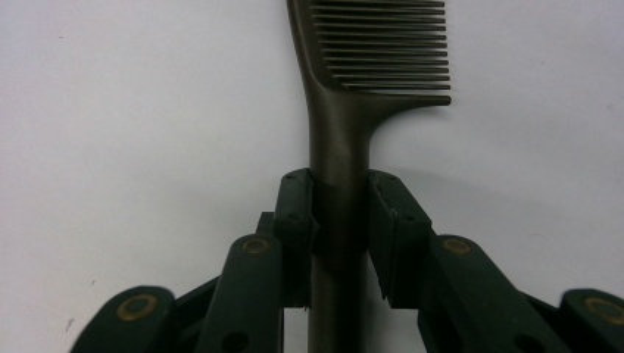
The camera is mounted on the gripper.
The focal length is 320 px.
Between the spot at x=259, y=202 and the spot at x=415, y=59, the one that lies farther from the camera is the spot at x=259, y=202.
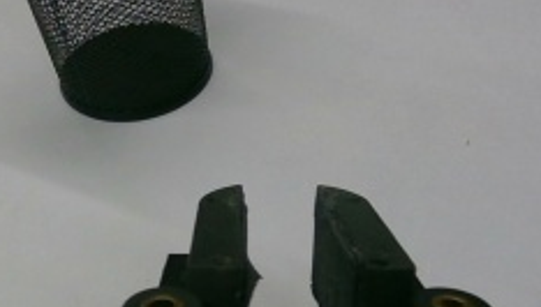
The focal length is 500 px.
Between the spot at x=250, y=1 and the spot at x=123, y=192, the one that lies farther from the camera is the spot at x=250, y=1.
